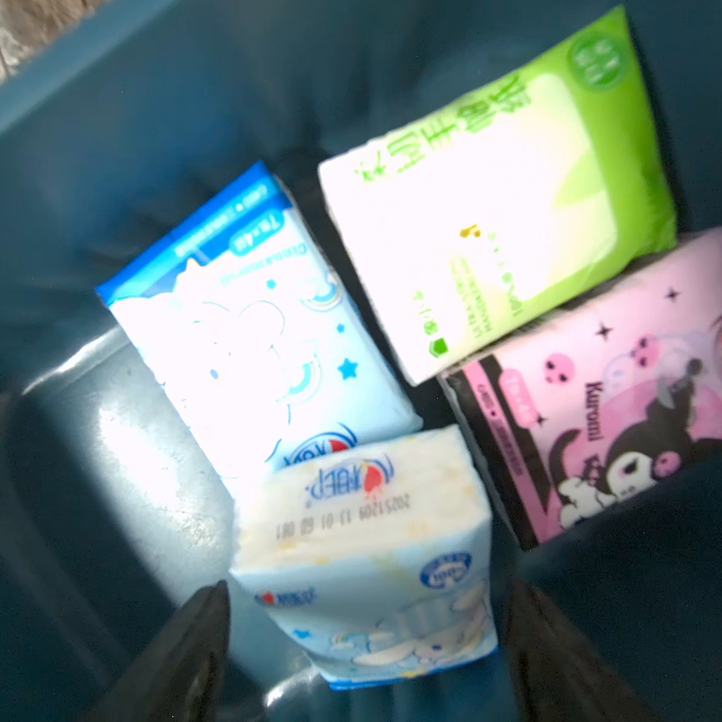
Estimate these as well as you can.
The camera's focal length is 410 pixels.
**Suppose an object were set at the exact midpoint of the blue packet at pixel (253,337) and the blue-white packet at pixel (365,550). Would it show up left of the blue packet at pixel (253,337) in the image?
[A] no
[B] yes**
A

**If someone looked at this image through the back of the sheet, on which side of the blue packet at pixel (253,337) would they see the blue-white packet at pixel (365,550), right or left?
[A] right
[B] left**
B

